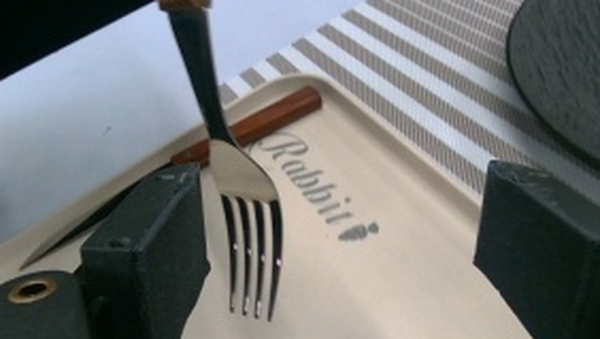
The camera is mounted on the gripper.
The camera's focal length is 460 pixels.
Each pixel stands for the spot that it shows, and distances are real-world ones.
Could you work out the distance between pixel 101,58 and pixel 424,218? ~31.8 cm
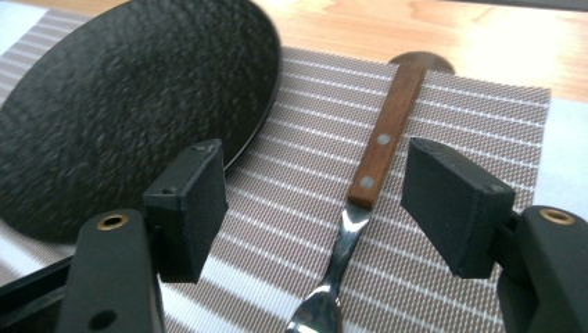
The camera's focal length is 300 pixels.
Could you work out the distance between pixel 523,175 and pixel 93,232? ~17.4 cm
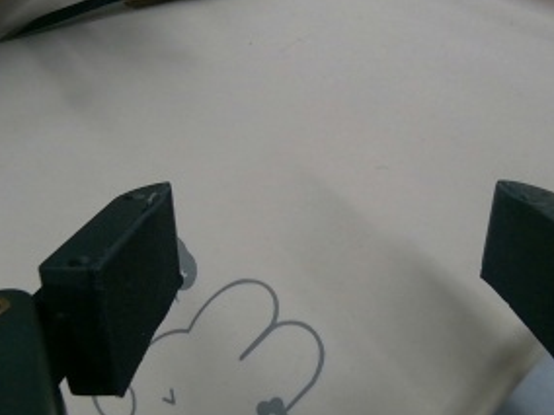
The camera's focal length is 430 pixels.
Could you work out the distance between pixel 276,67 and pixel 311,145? ~5.1 cm
